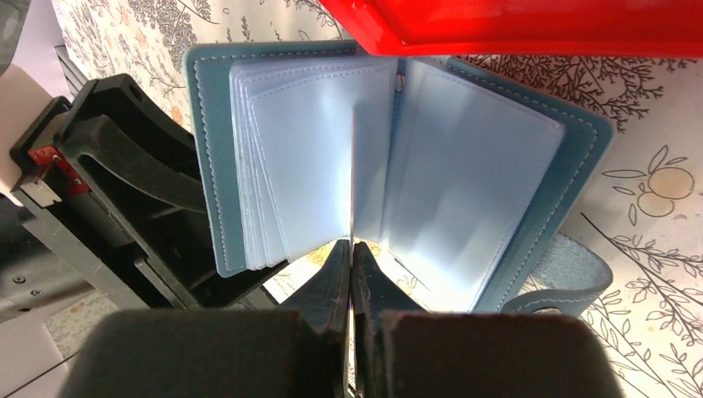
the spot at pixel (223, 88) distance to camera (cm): 11.0
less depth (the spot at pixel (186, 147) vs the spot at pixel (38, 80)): spot at pixel (186, 147)
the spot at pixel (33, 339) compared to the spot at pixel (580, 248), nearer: spot at pixel (580, 248)
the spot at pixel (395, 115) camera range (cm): 14.4
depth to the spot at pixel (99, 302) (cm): 204.6
